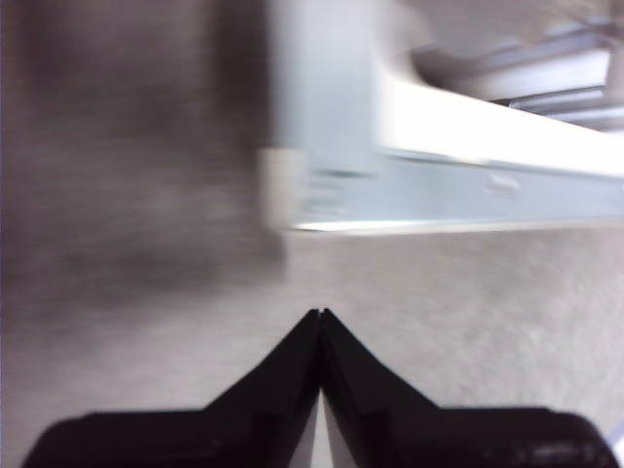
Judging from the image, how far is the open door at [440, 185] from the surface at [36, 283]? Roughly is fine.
4 in
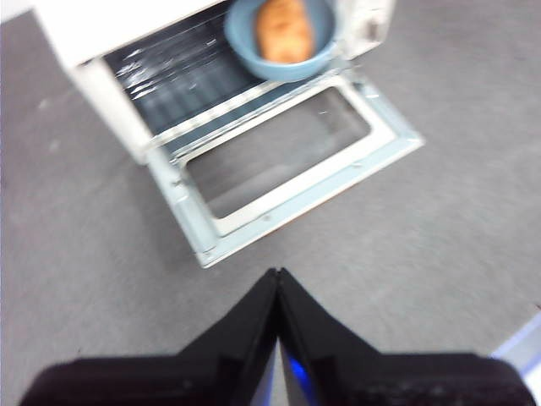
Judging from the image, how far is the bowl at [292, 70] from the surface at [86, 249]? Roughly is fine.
13 in
